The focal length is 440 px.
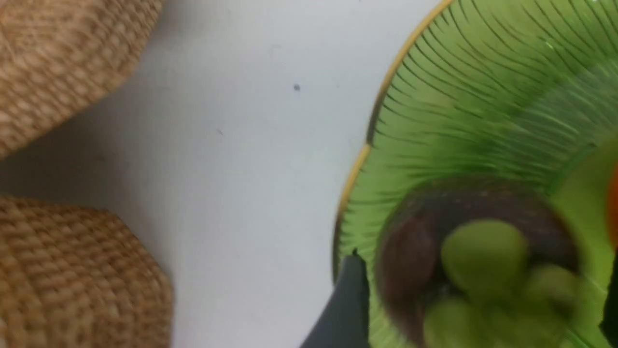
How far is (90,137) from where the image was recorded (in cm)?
26.7

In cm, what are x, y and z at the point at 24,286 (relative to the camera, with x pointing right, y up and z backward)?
(-10.3, -3.7, -15.5)

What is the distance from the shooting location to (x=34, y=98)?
0.174 meters

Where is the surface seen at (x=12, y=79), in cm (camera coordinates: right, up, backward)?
(-11.6, 3.9, -16.6)

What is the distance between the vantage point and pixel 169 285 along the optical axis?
0.228m

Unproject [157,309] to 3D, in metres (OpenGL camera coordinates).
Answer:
(-0.079, -0.062, -0.216)

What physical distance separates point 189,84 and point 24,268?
13.0cm

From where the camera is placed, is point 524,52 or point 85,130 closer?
point 524,52

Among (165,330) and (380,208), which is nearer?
(380,208)

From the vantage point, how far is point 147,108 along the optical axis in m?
0.257

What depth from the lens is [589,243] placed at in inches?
6.88

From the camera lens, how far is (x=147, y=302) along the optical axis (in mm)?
210

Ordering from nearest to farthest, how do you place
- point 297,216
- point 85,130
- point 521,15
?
point 521,15 < point 297,216 < point 85,130

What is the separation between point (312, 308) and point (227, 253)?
53 mm

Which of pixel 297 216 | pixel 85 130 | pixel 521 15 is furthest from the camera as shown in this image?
pixel 85 130

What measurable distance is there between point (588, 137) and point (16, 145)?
235 mm

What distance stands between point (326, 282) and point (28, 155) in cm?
21.2

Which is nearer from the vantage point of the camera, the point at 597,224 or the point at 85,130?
the point at 597,224

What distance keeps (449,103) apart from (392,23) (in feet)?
0.207

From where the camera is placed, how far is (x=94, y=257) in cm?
19.3

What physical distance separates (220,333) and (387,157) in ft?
0.408

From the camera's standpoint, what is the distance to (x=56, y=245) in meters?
0.179

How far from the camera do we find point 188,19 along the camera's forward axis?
0.258 metres
